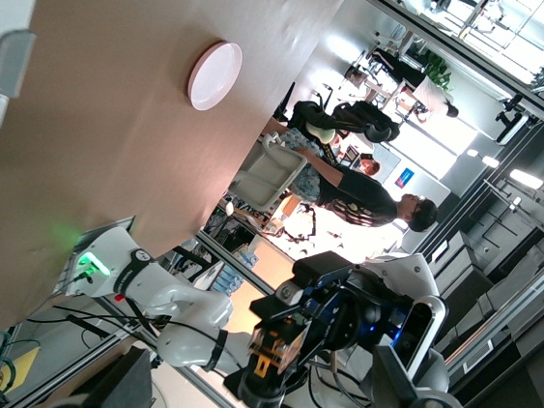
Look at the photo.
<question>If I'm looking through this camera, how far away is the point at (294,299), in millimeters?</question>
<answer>291 millimeters</answer>
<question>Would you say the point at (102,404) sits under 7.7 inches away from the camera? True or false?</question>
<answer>True</answer>
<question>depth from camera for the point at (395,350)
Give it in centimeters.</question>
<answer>31.4 centimeters</answer>
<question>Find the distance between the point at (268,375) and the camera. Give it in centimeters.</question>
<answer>29.7 centimeters</answer>
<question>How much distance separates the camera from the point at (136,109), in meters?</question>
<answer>0.794 meters</answer>
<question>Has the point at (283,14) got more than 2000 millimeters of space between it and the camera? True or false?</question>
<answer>False</answer>
